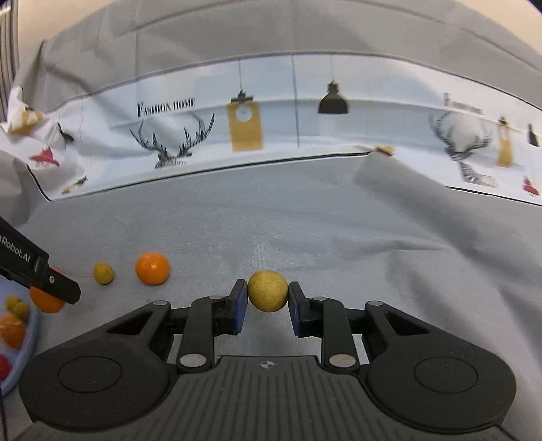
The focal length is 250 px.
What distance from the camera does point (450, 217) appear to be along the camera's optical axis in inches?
10.47

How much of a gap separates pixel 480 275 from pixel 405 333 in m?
0.25

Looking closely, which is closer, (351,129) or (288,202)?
(288,202)

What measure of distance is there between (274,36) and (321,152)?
0.778 feet

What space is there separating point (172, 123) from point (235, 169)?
0.612 feet

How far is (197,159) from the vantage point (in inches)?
18.30

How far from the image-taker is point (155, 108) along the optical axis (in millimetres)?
427

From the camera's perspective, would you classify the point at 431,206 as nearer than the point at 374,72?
Yes

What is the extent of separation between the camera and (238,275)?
0.25 metres

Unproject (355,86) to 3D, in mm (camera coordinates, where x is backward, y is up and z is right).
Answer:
(-389, 253, 156)

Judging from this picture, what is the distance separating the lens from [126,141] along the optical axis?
46.0 cm

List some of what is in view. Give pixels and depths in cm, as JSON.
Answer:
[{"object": "white printed fabric", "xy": [288, 112], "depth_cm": 43.2}]

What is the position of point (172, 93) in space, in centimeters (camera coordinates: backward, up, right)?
(-41.7, 25.7, -18.5)

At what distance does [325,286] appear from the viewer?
0.23 meters

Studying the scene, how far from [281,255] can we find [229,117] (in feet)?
1.01

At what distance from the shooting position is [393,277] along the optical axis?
235mm

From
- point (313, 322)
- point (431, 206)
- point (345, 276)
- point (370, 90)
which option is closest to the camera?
point (313, 322)

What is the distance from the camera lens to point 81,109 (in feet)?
1.35
